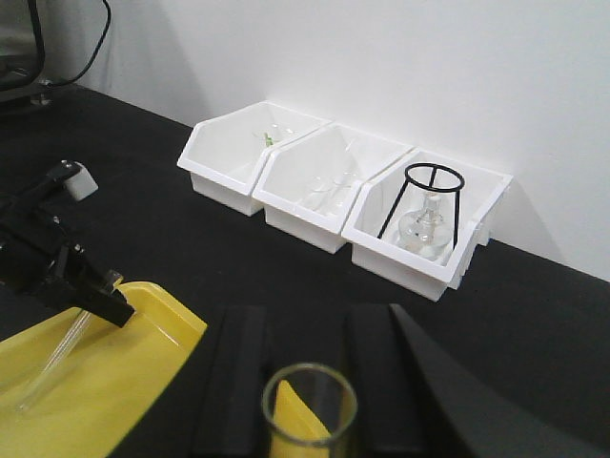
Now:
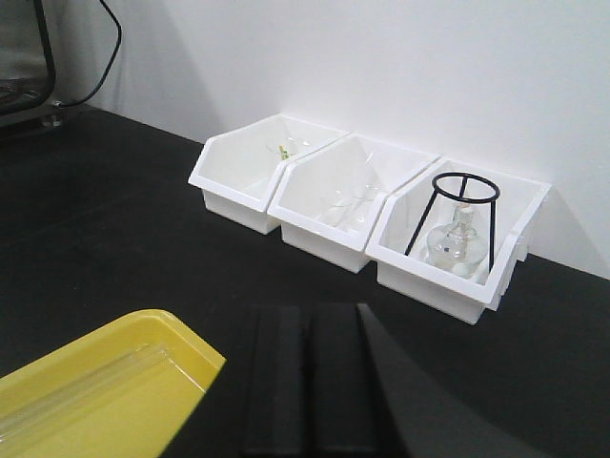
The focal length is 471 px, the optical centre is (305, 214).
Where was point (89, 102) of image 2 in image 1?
[78, 82]
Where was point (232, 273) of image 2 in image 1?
[218, 251]
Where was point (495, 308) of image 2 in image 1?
[455, 287]
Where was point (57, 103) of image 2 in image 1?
[46, 82]
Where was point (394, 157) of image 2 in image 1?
[372, 147]
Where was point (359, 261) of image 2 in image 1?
[336, 243]
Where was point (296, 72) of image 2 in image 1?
[282, 61]
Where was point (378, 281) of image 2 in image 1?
[353, 261]
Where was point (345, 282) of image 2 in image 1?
[322, 262]
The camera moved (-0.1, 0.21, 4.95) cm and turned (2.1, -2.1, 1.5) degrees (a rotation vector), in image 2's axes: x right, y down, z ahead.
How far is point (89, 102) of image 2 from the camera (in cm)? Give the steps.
Same point in image 1: (78, 82)
Lens distortion: small
Corrected for the turn = (78, 82) rotated by (-2.1, 2.1, -1.5) degrees = (98, 108)
Parallax in x = 98 - 89 = 9 px, too small to triangulate
Depth by eye: about 123.3 cm
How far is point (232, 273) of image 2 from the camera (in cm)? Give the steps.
Same point in image 1: (218, 251)
Lens distortion: small
Corrected for the turn = (218, 251) rotated by (-2.1, 2.1, -1.5) degrees = (237, 270)
Parallax in x = 237 - 232 = 5 px, too small to triangulate
Depth by eye: about 63.0 cm
